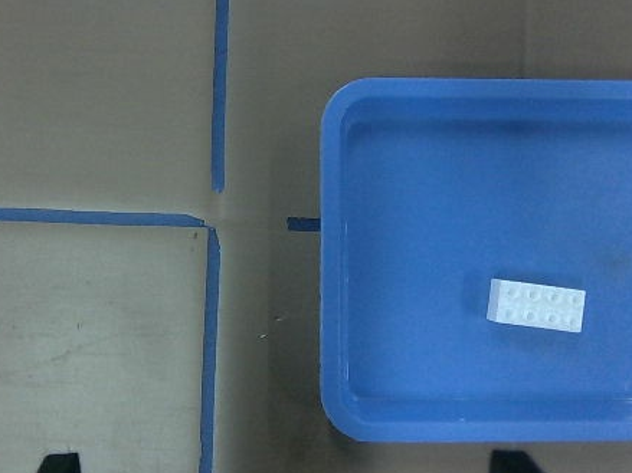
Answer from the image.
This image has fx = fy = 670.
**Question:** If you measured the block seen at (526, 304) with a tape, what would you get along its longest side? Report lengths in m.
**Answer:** It's 0.069 meters long.

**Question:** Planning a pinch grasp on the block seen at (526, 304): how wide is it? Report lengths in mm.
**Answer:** I'd say 31 millimeters.

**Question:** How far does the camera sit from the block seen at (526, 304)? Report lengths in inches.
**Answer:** Maybe 19.6 inches.

